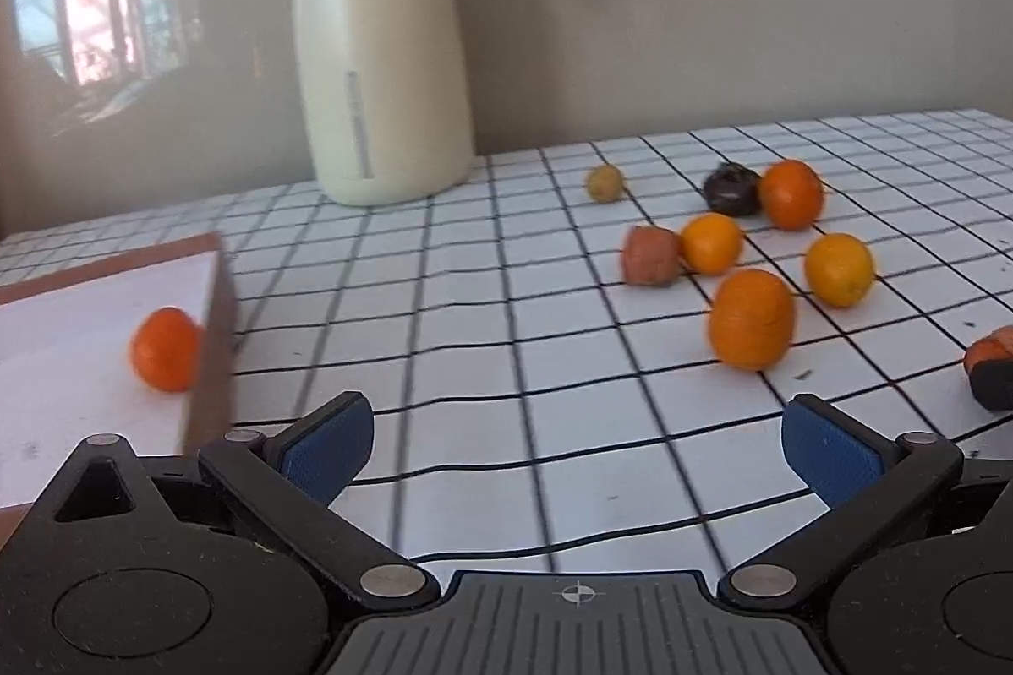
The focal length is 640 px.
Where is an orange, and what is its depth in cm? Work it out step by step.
Location: (750, 324)
Endpoints: (739, 368), (765, 271)
Apparent size = √((765 - 739)² + (368 - 271)²) = 100 px
Actual size ≈ 4.0 cm
Depth = focal length · actual size / apparent size = 640 · 4.0 / 100 = 25.6 cm
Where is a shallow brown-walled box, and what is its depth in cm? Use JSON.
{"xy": [46, 393], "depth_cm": 24.2}
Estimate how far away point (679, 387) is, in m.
0.25
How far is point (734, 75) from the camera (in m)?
0.62
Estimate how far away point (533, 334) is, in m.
0.29
